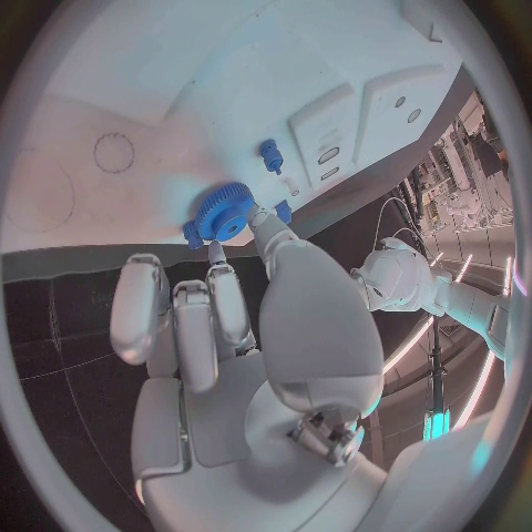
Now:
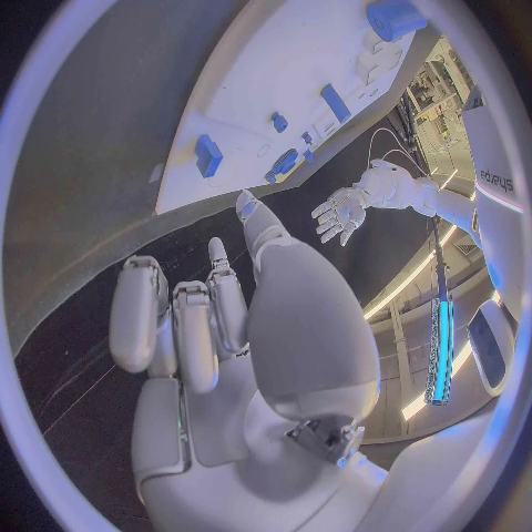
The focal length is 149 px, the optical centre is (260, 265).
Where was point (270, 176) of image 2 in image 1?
[191, 233]
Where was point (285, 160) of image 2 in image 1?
[213, 200]
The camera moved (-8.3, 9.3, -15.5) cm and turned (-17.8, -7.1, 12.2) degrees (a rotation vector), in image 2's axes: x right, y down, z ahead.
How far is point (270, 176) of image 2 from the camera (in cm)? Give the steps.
Same point in image 1: (191, 233)
Lens distortion: too large to triangulate
Estimated depth ~ 29.2 cm
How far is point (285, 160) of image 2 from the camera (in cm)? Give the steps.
Same point in image 1: (213, 200)
Lens distortion: too large to triangulate
Estimated depth ~ 25.6 cm
